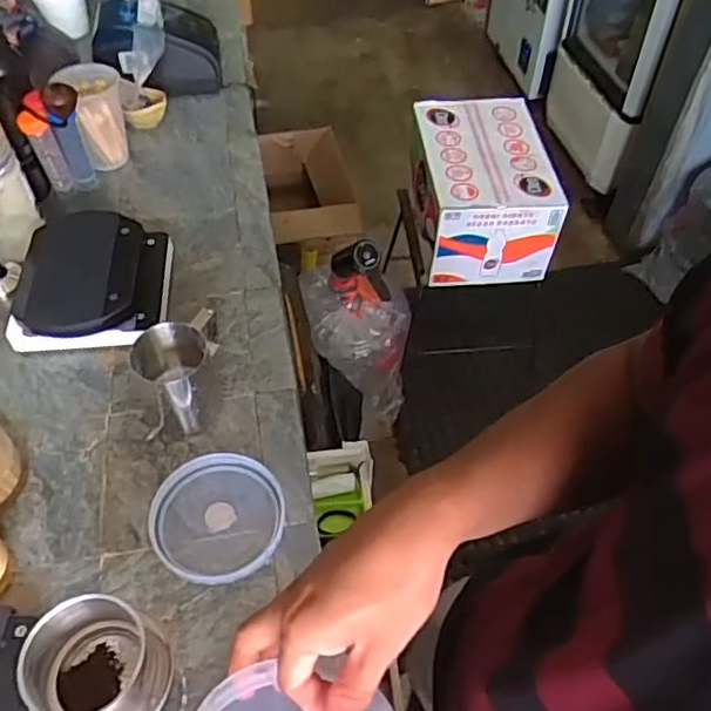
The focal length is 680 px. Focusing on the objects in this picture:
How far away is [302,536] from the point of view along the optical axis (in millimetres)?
613

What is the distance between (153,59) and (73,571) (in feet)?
2.39

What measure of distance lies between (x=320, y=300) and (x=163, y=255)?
73.6 cm

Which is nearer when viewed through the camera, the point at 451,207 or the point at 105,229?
the point at 105,229

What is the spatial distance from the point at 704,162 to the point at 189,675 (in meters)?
2.12

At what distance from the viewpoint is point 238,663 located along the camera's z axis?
0.40 metres

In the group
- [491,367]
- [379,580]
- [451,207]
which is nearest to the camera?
[379,580]

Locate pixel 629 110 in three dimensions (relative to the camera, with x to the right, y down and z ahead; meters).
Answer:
(0.920, -0.822, 2.274)

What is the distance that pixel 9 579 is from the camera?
23.06 inches

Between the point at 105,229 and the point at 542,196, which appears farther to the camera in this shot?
the point at 542,196

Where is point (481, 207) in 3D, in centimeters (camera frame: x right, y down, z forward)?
(26.7, -31.4, 143.4)

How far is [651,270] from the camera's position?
2.27m

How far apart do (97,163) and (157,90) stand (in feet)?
0.54

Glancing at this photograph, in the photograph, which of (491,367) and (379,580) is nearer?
(379,580)

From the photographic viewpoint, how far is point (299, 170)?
249.1cm

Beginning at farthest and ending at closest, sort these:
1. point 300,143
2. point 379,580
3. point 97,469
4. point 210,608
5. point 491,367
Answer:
point 300,143 → point 491,367 → point 97,469 → point 210,608 → point 379,580

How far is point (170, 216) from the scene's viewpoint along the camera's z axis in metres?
0.89

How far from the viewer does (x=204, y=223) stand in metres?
0.87

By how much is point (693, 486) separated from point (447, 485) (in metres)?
0.13

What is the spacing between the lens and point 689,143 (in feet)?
6.61

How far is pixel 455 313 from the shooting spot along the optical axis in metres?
2.14

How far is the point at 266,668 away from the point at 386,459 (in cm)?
138.6

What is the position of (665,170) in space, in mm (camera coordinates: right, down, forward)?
(962, -573, 2098)
